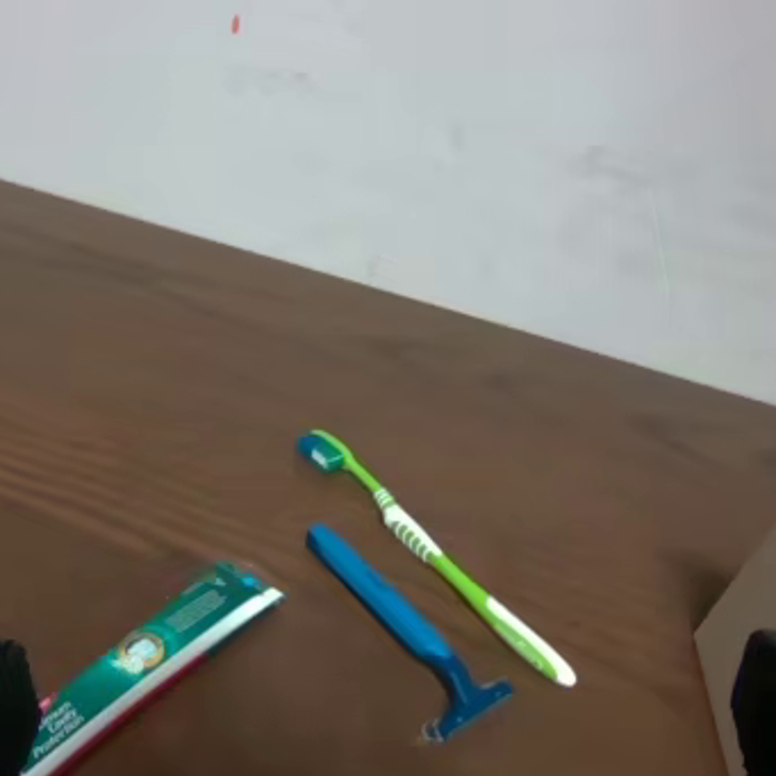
The toothbrush at [324, 451]: how far in front of the fingers, along the direction the hand points?
A: 27.7 centimeters
B: 52.0 centimeters
C: 14.8 centimeters
Answer: A: 27.7 centimeters
Are the gripper fingertips closer than 30 centimeters to the teal toothpaste tube at [228, 599]?
A: No
B: Yes
Answer: B: Yes
How far apart are the jaw tips and the long blue handle at [415, 633]?
A: 21.3 centimeters
B: 9.3 centimeters
C: 14.0 centimeters
D: 6.1 centimeters
Answer: A: 21.3 centimeters
Where does the toothbrush at [324, 451] sit laterally compared with the fingertips?
A: right by 2.4 centimeters
B: left by 2.4 centimeters
Answer: B: left by 2.4 centimeters
